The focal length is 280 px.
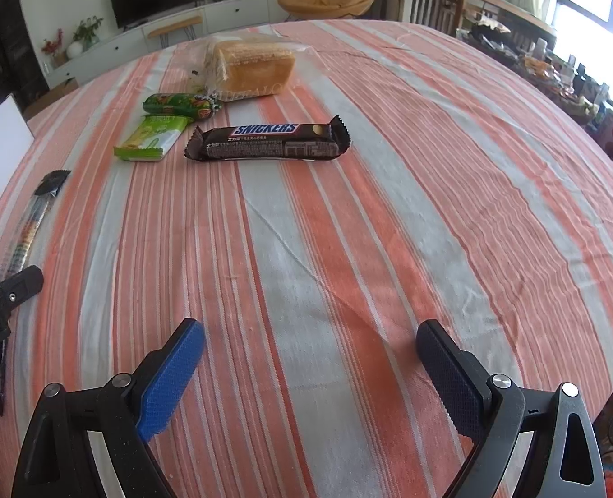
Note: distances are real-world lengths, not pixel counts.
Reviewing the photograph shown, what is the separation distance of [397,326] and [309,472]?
7.3 centimetres

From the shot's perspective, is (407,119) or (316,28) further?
(316,28)

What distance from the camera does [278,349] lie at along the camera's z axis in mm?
111

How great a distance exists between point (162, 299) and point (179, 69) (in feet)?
1.137

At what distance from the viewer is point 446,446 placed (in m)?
0.083

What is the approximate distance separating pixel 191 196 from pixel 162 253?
0.139 feet

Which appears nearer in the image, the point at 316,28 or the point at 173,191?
the point at 173,191

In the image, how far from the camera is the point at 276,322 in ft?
0.386

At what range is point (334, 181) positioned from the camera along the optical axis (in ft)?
0.536

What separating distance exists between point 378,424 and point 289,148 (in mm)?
159

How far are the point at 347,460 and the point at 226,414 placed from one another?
5.2 cm

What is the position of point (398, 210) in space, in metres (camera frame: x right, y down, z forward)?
(0.052, -0.021, 0.150)

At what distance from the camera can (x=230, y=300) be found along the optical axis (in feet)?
0.405

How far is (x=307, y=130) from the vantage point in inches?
6.46

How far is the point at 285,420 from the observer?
95mm

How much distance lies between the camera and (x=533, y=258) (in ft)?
0.423

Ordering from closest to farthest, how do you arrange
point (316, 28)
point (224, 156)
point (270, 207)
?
point (270, 207), point (224, 156), point (316, 28)

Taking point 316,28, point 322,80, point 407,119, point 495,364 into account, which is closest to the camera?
point 495,364

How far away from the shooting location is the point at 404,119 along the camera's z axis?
204 mm

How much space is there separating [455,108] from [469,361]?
24.8 cm

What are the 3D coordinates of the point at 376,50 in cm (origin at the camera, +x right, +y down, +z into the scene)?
(10.1, -28.2, 31.3)

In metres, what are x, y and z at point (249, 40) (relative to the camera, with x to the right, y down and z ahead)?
(-0.051, -0.185, 0.192)

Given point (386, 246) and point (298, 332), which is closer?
point (298, 332)
